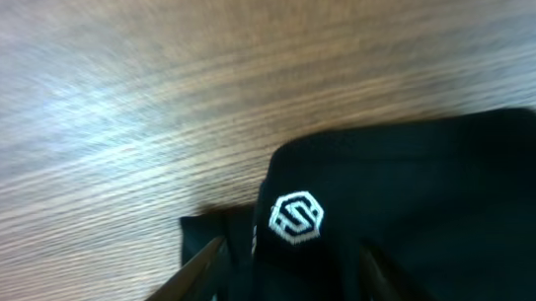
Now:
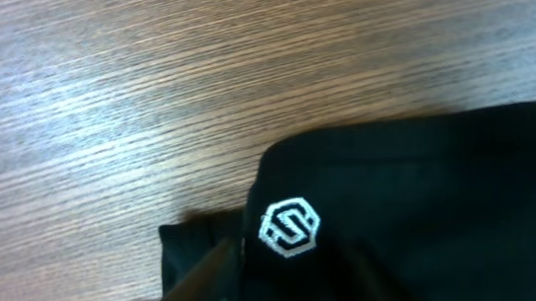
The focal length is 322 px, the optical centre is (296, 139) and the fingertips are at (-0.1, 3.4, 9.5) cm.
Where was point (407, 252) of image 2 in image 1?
[405, 245]
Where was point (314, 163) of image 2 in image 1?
[320, 162]
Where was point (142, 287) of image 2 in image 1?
[162, 274]
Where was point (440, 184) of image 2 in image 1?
[438, 182]
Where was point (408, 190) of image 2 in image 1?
[407, 188]
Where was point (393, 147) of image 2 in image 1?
[393, 148]
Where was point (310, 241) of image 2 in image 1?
[314, 230]
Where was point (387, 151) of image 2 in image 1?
[387, 152]
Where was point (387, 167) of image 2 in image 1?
[387, 166]
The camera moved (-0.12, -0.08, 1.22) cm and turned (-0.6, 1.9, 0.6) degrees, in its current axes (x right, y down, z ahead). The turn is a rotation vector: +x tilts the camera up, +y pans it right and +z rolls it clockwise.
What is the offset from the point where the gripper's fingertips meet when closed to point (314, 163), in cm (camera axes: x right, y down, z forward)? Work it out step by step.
Same point in image 1: (320, 162)
Lens distortion: small
Without the rotation = (320, 162) rotated by (0.6, -1.9, -0.6) degrees = (309, 158)
Parallax in x = 309 - 314 = -5 px, too small to triangulate
Estimated depth ≈ 12.7 cm
Right of the camera = (x - centre x) * depth / focal length = (314 - 296) * 12.7 / 322 = 0.7 cm
Down from the camera = (y - centre y) * depth / focal length = (163 - 139) * 12.7 / 322 = 0.9 cm
Offset = (right, down, depth) - fingertips = (0.7, 0.9, 12.7) - (-0.1, 3.4, 9.5) = (0.8, -2.5, 3.2) cm
If I closed now, would that point be between the fingertips? no
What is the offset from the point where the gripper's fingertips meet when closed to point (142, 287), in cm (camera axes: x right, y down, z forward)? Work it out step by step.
Same point in image 1: (162, 274)
Lens distortion: small
Without the rotation = (162, 274) rotated by (0.6, -1.9, -0.6) degrees = (151, 273)
Parallax in y = 273 - 287 = -14 px
Pixels from centre = 273 - 139 = 134 px
Depth = (focal length * move down - pixels from centre * move ahead) / parallax = (322 * (-0.08) - 134 * 1.22) / (-14) = (-25.76 - 163.48) / (-14) = -189.24 / (-14) = 13.5 cm
Right of the camera ≈ -6.6 cm
Down from the camera ≈ 6.3 cm
Offset = (right, down, depth) - fingertips = (-6.6, 6.3, 13.5) - (-0.1, 3.4, 9.5) = (-6.5, 2.9, 4.0) cm
If I closed now, would that point be between the fingertips? no
